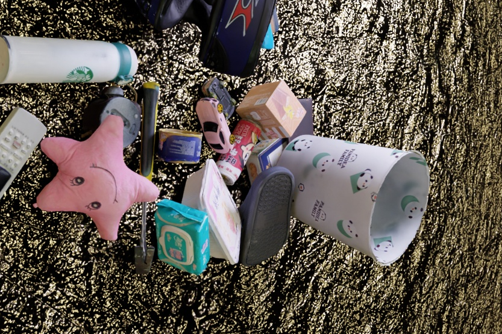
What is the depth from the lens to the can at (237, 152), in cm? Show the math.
Edge pixels: (255, 124), (224, 181)
Real size parallel to the image plane ≈ 13.3 cm
Size in the image = √((255 − 224)² + (181 − 124)²) = 65 px
Focal length ≈ 550 px
Distance = focal length × real size ÷ size in the image = 550 × 13.3 ÷ 65 = 112.5 cm
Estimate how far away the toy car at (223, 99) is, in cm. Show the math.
Edge pixels: (205, 81), (234, 111)
Real size parallel to the image plane ≈ 8.1 cm
Size in the image = √((234 − 205)² + (111 − 81)²) = 42 px
Distance = focal length × real size ÷ size in the image = 550 × 8.1 ÷ 42 = 106.1 cm
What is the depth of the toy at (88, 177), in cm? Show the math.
Edge pixels: (36, 197), (158, 197)
Real size parallel to the image plane ≈ 18.5 cm
Size in the image = 158 − 36 = 122 px
Distance = focal length × real size ÷ size in the image = 550 × 18.5 ÷ 122 = 83.4 cm
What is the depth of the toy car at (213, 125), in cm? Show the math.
Edge pixels: (204, 97), (223, 153)
Real size parallel to the image plane ≈ 11.5 cm
Size in the image = √((223 − 204)² + (153 − 97)²) = 59 px
Distance = focal length × real size ÷ size in the image = 550 × 11.5 ÷ 59 = 107.2 cm
